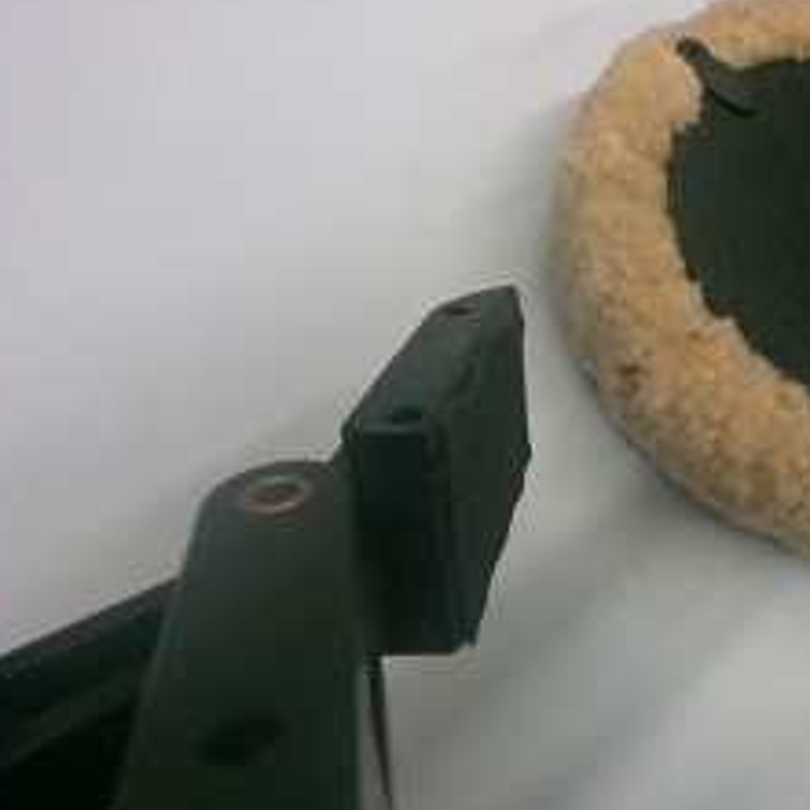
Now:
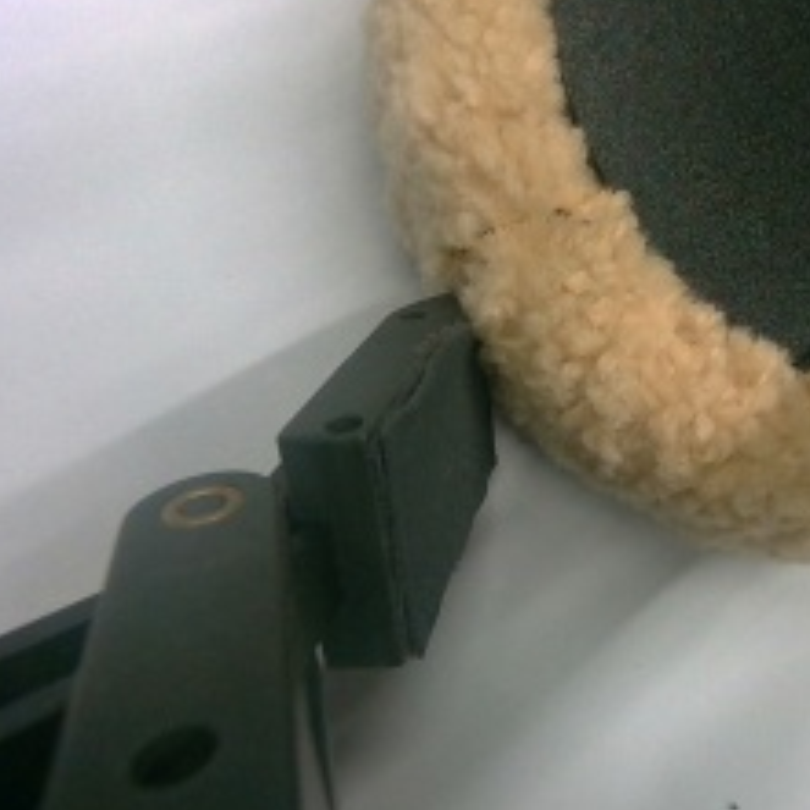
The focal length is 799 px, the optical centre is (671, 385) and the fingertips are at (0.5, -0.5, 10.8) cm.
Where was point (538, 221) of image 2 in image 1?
[679, 342]
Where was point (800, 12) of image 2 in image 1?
out of view
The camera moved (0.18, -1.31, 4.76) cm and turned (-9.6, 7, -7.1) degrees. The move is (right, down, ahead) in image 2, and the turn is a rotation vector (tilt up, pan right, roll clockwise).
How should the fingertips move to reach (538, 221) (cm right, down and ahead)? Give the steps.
In image 1: (679, 342)
Lens distortion: small
With the camera's turn undone = (679, 342) rotated by (9.6, -7, 7.1) degrees = (594, 200)
Shift in x = 594 - 538 = 56 px
Pixels from centre = 594 - 671 = -77 px
Depth = (focal length * move right - pixels from centre * move ahead) / shift = (799 * 0.18 - (-77) * 4.76) / 56 = (143.82 - (-366.52)) / 56 = 510.34 / 56 = 9.1 cm
Right of the camera = (x - centre x) * depth / focal length = (538 - 671) * 9.1 / 799 = -1.5 cm
Down from the camera = (y - centre y) * depth / focal length = (221 - 385) * 9.1 / 799 = -1.9 cm
From the fingertips = (right, down, depth) - fingertips = (-1.5, -1.9, 9.1) - (0.5, -0.5, 10.8) = (-2.0, -1.4, -1.7) cm
Is that point where the fingertips would close? no
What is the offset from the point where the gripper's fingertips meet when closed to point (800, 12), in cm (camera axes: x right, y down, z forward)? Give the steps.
In image 1: out of view, so can't triangulate
Depth ≈ 11.4 cm
Right of the camera = (x - centre x) * depth / focal length = (800 - 671) * 11.4 / 799 = 1.8 cm
Down from the camera = (y - centre y) * depth / focal length = (12 - 385) * 11.4 / 799 = -5.3 cm
From the fingertips = (right, down, depth) - fingertips = (1.8, -5.3, 11.4) - (0.5, -0.5, 10.8) = (1.3, -4.8, 0.6) cm
Is that point where the fingertips would close? no
